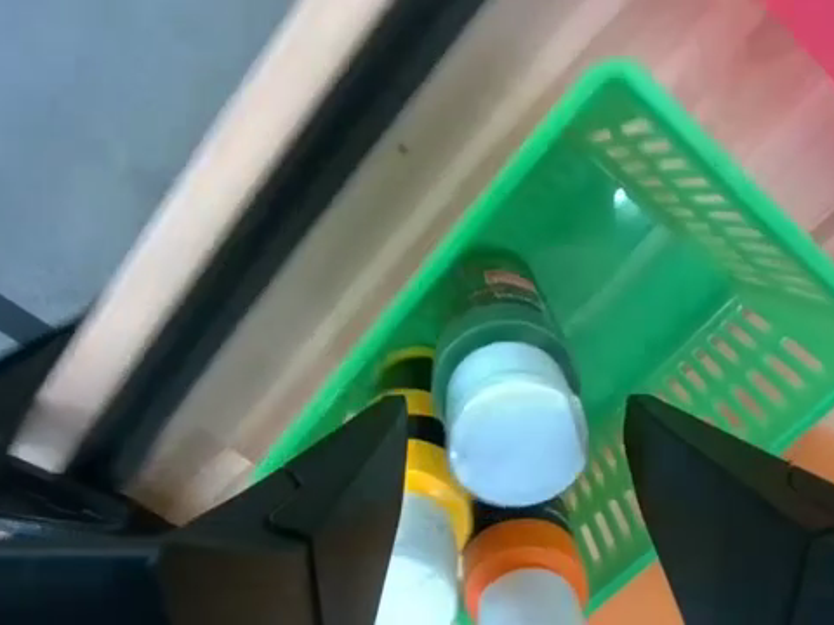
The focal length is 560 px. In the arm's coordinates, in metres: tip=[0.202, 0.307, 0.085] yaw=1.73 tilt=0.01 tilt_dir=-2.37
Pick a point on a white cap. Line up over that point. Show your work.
White cap: pixel (511, 401)
Going straight down, the gripper lands at: (520, 416)
Error right in the image ≈ -0.002 m
Error up in the image ≈ 0.005 m
Image right, in the arm's axes = (cos(yaw), sin(yaw)) = (cos(1.73), sin(1.73)) = (-0.159, 0.987)
Image up, in the arm's axes = (-sin(yaw), cos(yaw)) = (-0.987, -0.159)
Move = error right × image right + error up × image up = -0.002 × (-0.159, 0.987) + 0.005 × (-0.987, -0.159) = (-0.005, -0.003) m
Goal = tip + move = (0.202, 0.307) + (-0.005, -0.003) = (0.197, 0.304) m
Distance to move = √((-0.005)² + (-0.003)²) = 0.006 m
Lined up before moving (within 0.02 m)? 0.006 < 0.02, so yes
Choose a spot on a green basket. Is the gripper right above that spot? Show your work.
Green basket: pixel (713, 315)
Going straight down, the gripper lands at: (520, 416)
Error right in the image ≈ 0.077 m
Error up in the image ≈ -0.012 m (measured parallel to the ground, though from here the point appears above the landing spot)
Image right, in the arm's axes = (cos(yaw), sin(yaw)) = (cos(1.73), sin(1.73)) = (-0.159, 0.987)
Image up, in the arm's axes = (-sin(yaw), cos(yaw)) = (-0.987, -0.159)
Move = error right × image right + error up × image up = 0.077 × (-0.159, 0.987) + (-0.012) × (-0.987, -0.159) = (0.000, 0.078) m
Goal = tip + move = (0.202, 0.307) + (0.000, 0.078) = (0.202, 0.385) m
Distance to move = √(0.000² + 0.078²) = 0.078 m
Lined up (within 0.02 m)? 0.078 ≥ 0.02, so no
